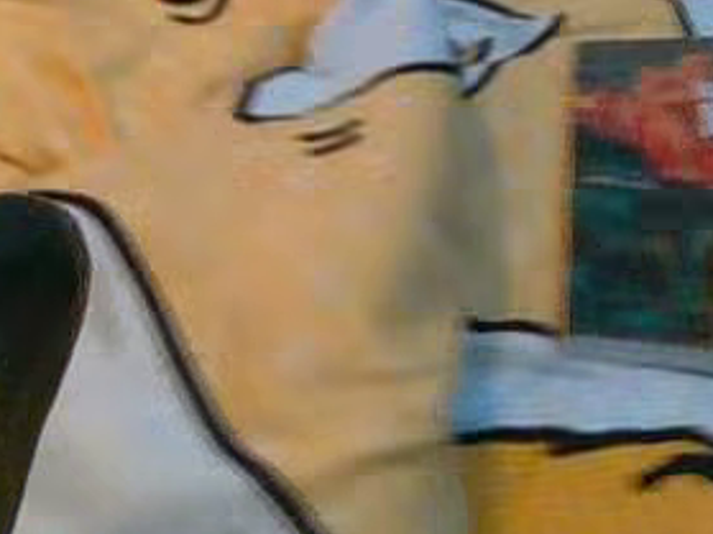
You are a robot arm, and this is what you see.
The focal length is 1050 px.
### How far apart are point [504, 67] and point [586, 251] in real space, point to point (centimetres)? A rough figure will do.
14 centimetres.

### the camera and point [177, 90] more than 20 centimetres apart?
Yep.

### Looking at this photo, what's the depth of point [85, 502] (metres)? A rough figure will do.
0.29 metres.

